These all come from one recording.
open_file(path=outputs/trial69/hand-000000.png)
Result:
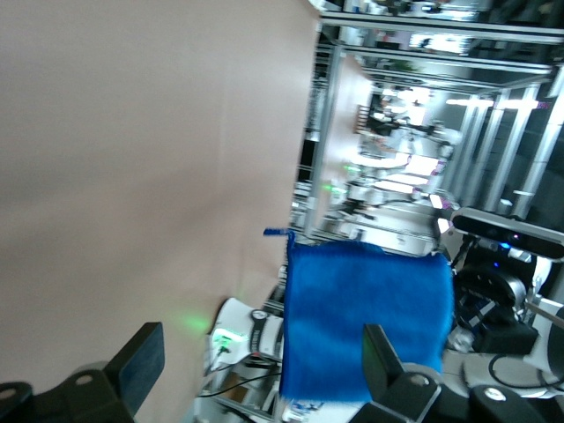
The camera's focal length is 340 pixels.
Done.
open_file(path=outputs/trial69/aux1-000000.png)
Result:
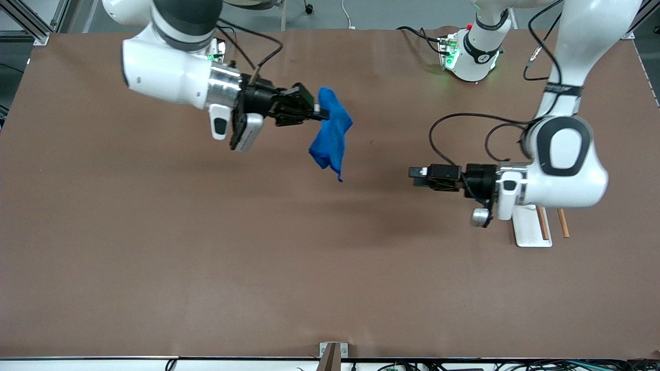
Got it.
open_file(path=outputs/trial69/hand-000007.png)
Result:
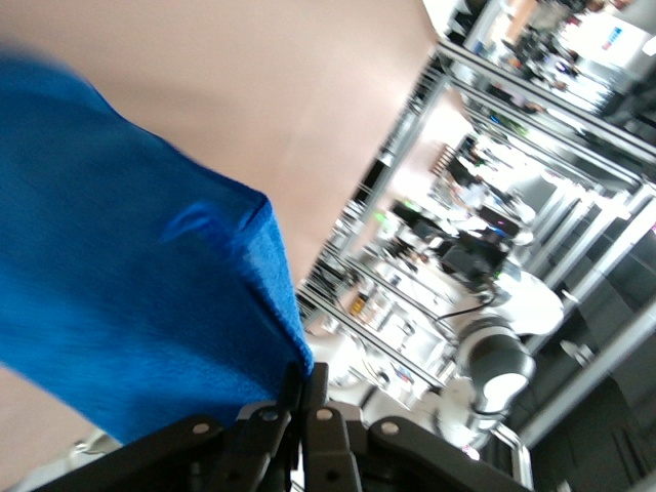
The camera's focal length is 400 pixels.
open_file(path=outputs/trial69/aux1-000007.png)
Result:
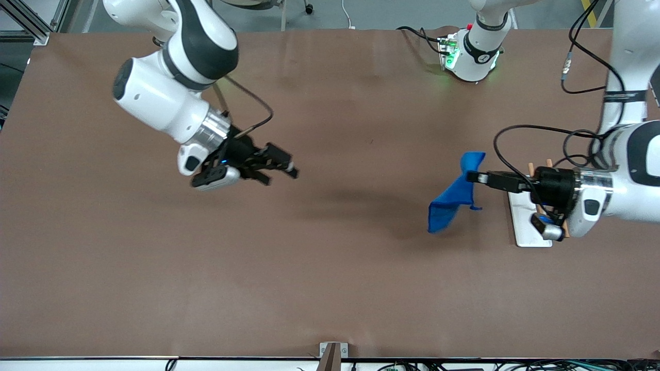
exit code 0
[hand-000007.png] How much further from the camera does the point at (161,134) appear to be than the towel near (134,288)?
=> approx. 39.2 cm
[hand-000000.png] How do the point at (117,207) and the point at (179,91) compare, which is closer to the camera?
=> the point at (117,207)
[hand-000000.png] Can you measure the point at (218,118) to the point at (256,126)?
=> approx. 23.3 cm
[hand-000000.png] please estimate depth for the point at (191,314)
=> approx. 83.6 cm
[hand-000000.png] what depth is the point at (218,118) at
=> approx. 75.4 cm
